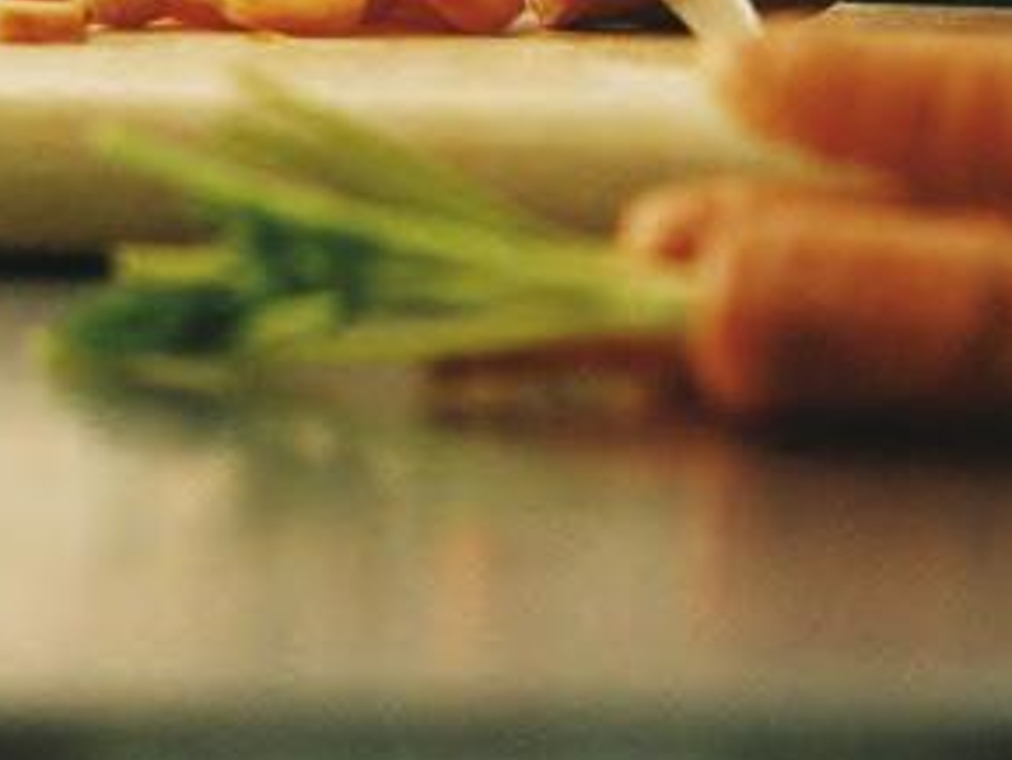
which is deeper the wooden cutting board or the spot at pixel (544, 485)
The wooden cutting board is farther.
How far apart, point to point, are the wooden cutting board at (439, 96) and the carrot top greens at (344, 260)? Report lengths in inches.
The distance is about 7.5 inches.
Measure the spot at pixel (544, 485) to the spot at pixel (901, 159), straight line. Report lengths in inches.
They're about 3.8 inches apart.
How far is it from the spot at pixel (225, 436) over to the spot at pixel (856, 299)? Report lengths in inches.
approx 4.0 inches
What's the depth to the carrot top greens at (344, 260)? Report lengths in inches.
26.6 inches from the camera.
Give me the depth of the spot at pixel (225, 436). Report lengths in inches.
Close to 26.7 inches.
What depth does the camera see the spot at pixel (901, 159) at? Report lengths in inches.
28.5 inches or so.
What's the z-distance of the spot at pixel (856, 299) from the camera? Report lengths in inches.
26.6 inches, roughly.
